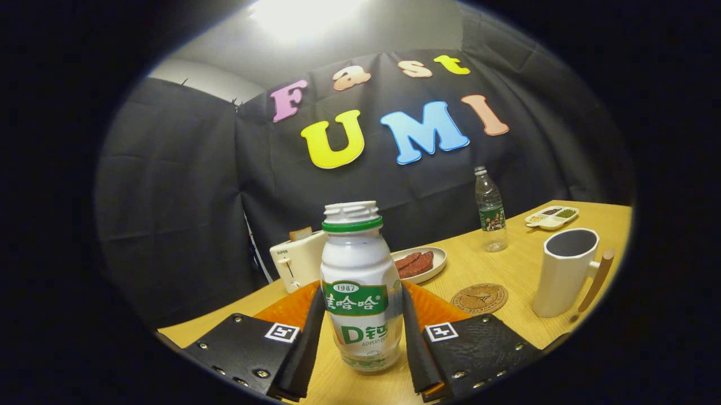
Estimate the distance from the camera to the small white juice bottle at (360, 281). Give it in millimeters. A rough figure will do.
98 millimeters or so.
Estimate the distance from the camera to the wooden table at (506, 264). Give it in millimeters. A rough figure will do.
257 millimeters or so.
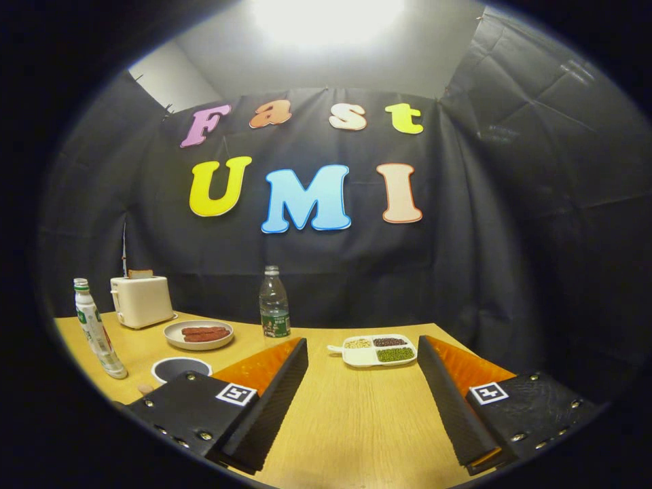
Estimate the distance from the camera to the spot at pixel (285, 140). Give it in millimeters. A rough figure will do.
860 millimeters or so.
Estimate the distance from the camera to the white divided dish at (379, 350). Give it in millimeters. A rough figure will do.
386 millimeters or so.
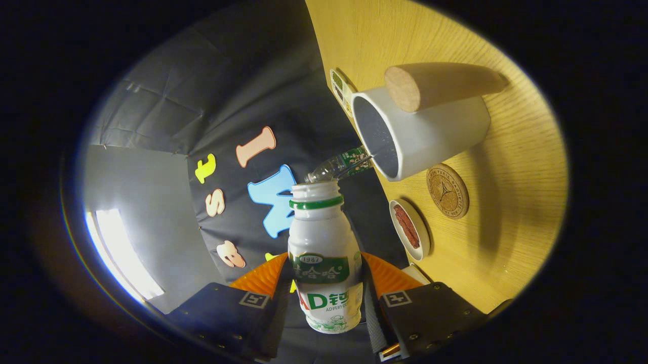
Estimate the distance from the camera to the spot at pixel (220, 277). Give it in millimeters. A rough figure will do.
918 millimeters or so.
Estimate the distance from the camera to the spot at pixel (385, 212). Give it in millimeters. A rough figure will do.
670 millimeters or so.
